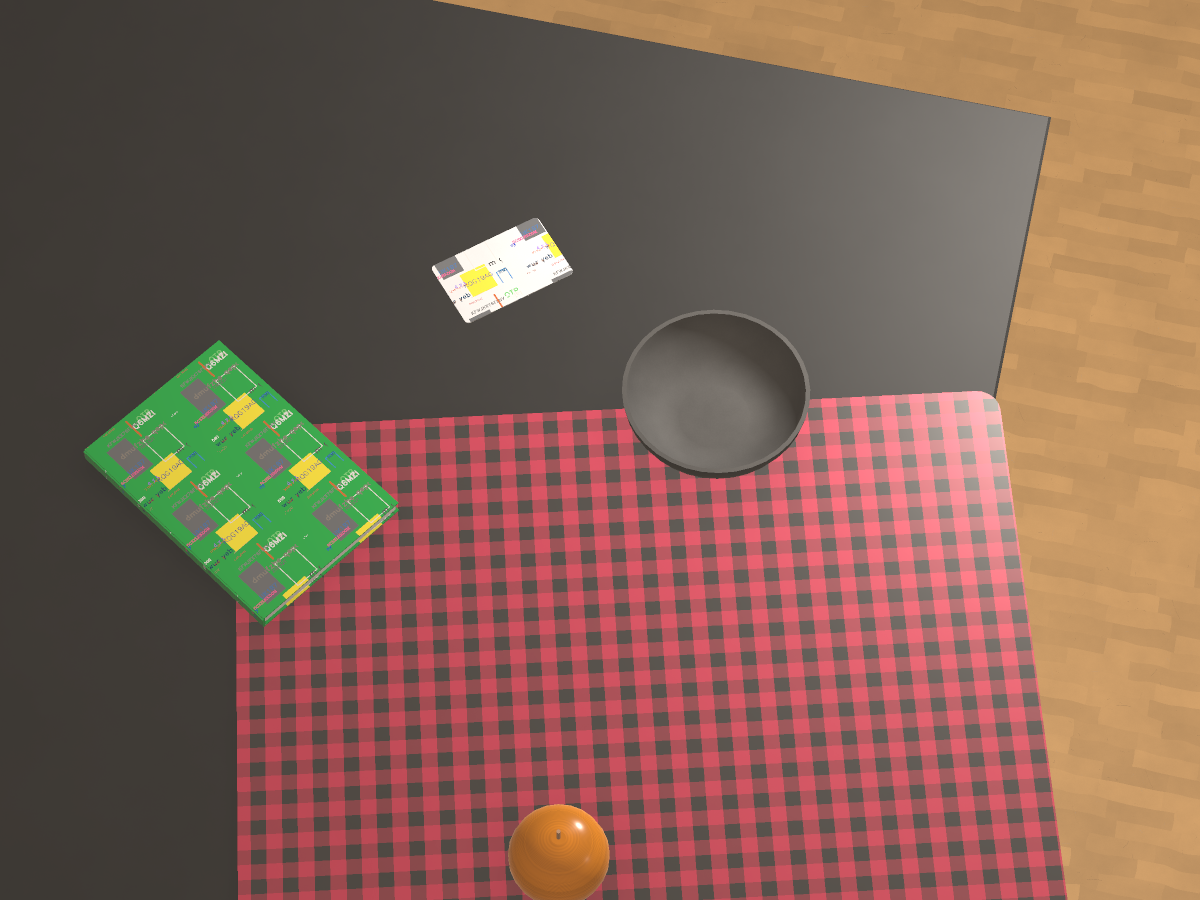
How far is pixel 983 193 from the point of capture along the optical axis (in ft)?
7.643

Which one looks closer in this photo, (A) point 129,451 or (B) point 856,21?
(A) point 129,451

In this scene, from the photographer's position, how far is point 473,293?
7.501 ft

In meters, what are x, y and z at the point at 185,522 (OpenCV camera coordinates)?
(-0.278, 0.049, 2.184)

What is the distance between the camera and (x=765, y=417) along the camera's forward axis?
2.232 m

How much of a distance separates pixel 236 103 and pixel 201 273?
5.76 inches

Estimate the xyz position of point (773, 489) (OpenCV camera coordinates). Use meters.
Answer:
(0.118, 0.027, 2.210)

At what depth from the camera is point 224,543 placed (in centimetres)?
217.6

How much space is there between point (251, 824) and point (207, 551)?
0.639 ft

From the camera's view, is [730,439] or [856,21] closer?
[730,439]

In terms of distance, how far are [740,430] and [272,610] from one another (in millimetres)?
342

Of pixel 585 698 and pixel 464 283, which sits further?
pixel 464 283

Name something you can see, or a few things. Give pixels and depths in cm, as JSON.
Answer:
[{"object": "card", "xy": [502, 270], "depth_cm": 229.6}, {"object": "book", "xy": [241, 482], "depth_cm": 219.8}]

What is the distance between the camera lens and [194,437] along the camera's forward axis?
2215 millimetres

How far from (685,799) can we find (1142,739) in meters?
1.034

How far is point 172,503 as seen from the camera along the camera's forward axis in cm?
219.1

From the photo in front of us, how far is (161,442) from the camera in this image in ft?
7.261

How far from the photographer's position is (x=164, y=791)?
210.4 centimetres
